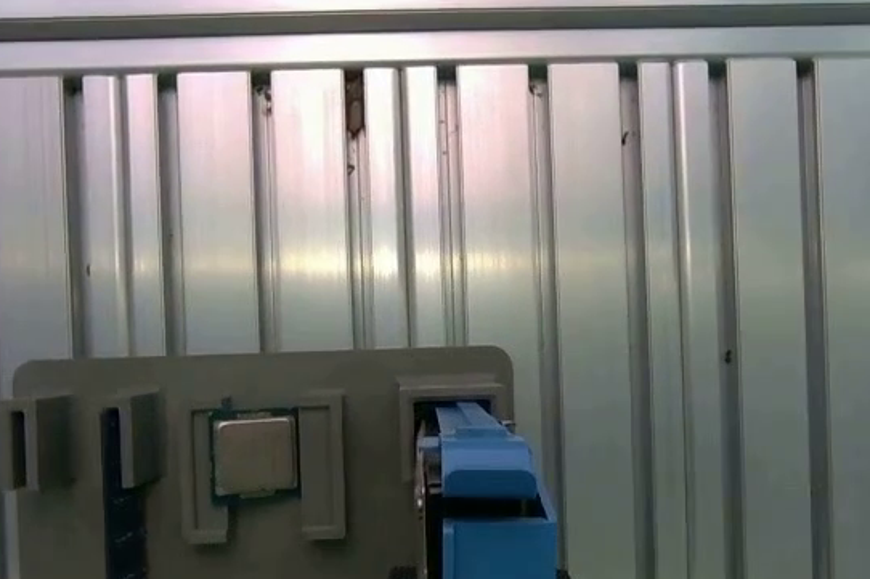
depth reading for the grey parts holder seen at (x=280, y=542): 26.4 centimeters
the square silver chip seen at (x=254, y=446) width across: 3.1 centimeters
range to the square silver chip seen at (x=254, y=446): 25.5 centimeters
